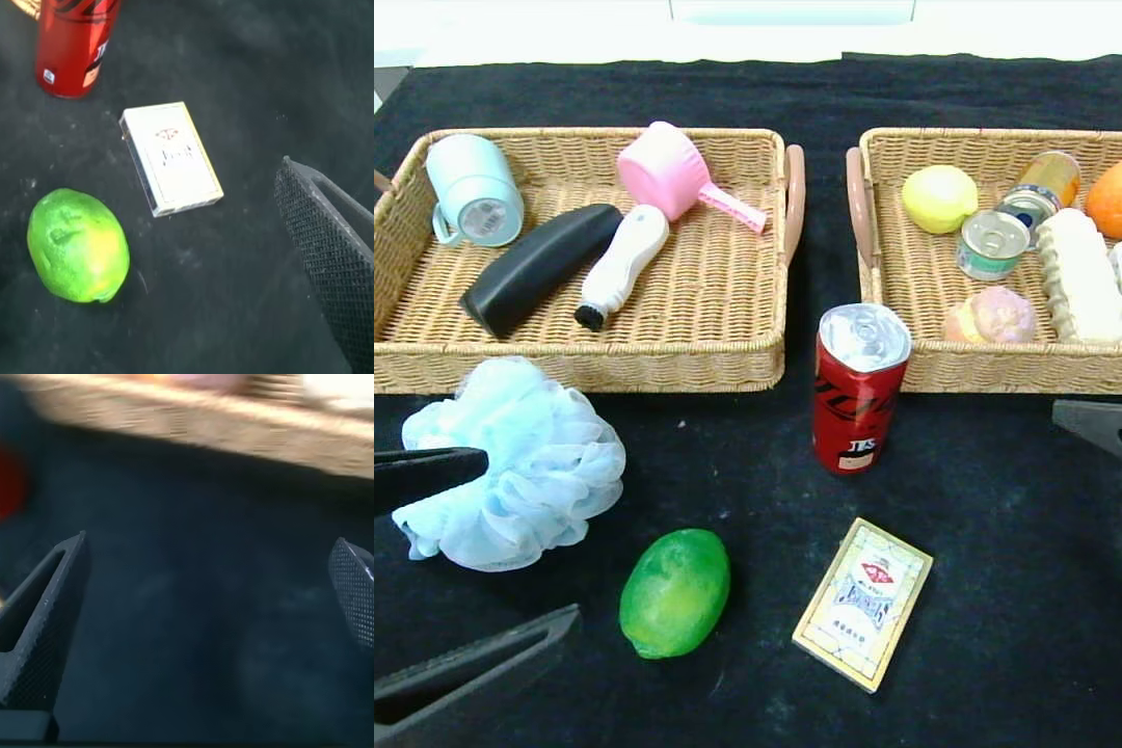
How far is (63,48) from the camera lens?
0.985 ft

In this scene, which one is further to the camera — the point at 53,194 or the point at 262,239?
the point at 262,239

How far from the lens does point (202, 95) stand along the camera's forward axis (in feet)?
1.376

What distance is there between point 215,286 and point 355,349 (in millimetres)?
243

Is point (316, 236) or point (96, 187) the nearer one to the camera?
point (316, 236)

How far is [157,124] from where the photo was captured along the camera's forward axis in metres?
0.358

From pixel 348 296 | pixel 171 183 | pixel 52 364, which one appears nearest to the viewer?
pixel 348 296

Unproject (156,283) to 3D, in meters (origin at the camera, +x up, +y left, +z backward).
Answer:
(-0.075, 0.025, -0.315)

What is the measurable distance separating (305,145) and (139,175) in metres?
0.193

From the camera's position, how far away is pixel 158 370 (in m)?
0.288

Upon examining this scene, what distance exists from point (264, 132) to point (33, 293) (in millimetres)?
280

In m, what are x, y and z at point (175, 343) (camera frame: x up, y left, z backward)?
(-0.117, 0.009, -0.302)

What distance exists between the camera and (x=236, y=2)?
50.4cm

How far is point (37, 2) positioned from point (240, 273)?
0.312 m

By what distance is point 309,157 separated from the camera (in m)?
0.445

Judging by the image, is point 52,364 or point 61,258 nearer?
point 61,258

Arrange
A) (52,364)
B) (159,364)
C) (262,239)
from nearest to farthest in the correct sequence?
(52,364) < (159,364) < (262,239)

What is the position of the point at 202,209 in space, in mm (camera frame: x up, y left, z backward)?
(-20, -12, -363)

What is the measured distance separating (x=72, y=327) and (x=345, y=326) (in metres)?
0.218

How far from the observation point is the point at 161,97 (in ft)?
1.296

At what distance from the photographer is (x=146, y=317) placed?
0.983 feet

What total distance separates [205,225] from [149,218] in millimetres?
51

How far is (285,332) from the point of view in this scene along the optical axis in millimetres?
346
